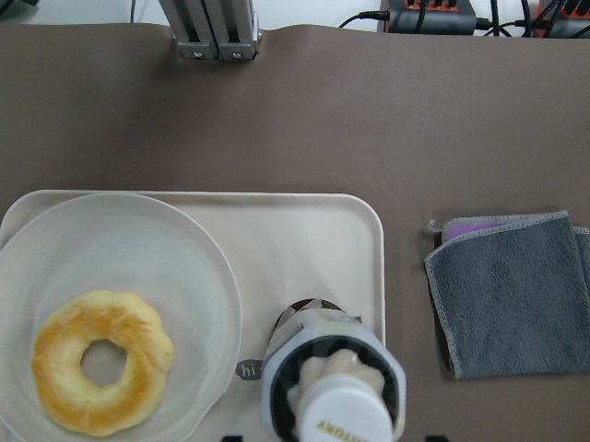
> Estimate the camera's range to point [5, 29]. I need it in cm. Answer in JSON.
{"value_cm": 37.7}
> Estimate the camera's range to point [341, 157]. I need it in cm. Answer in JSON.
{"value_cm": 36.5}
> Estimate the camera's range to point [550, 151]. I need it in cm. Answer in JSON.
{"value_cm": 36.8}
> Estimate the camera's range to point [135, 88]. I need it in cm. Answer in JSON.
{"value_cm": 37.1}
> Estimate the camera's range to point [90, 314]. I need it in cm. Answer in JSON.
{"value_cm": 31.3}
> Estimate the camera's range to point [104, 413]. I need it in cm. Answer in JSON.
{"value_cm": 30.3}
